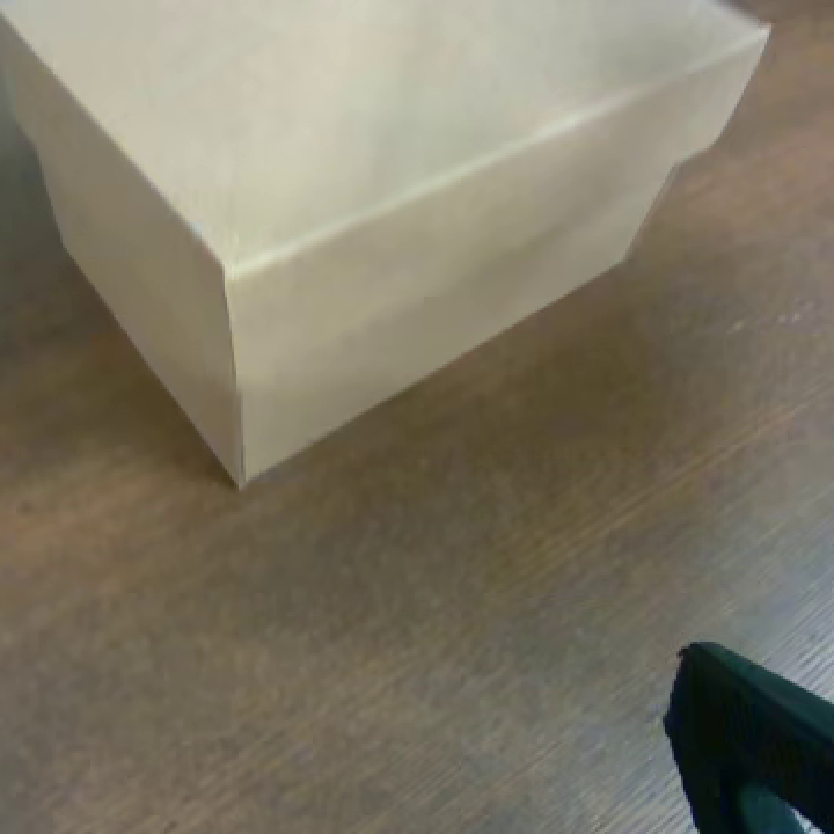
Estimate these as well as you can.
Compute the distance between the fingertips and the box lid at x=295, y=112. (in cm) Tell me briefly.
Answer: Around 14.8 centimeters to the box lid at x=295, y=112.
